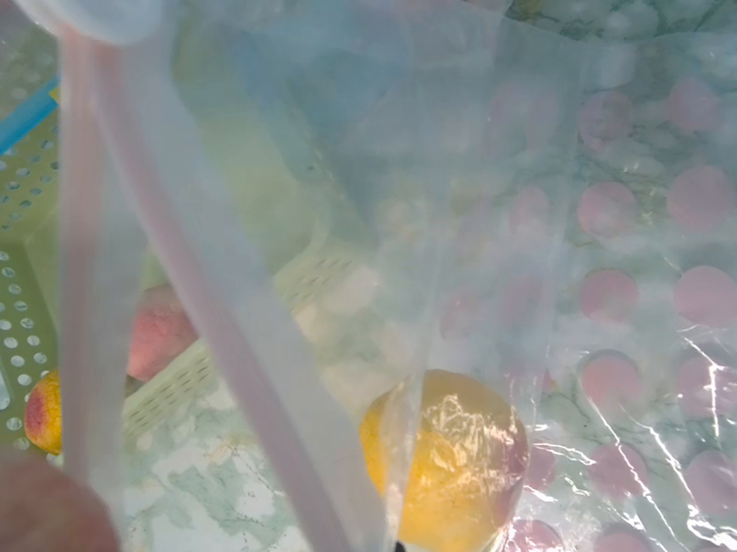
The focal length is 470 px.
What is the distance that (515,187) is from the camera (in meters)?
0.249

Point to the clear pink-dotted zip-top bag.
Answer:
(679, 332)

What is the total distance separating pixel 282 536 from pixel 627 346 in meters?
0.228

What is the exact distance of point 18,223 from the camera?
1.212 ft

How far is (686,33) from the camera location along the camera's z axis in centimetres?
22.9

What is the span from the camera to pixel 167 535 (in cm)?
32.1

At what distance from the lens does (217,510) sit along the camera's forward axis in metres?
0.308

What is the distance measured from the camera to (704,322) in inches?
8.58

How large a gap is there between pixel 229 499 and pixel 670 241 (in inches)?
11.60

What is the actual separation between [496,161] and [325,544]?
8.54 inches

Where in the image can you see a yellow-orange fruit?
[447, 461]

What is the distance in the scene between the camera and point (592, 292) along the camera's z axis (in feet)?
0.771

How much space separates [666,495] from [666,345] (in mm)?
67

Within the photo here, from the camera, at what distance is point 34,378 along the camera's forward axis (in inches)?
13.92

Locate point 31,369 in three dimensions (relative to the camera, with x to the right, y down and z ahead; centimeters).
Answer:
(-26.3, 6.9, 35.4)

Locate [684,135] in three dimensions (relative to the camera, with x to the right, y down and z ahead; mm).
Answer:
(148, -61, 226)
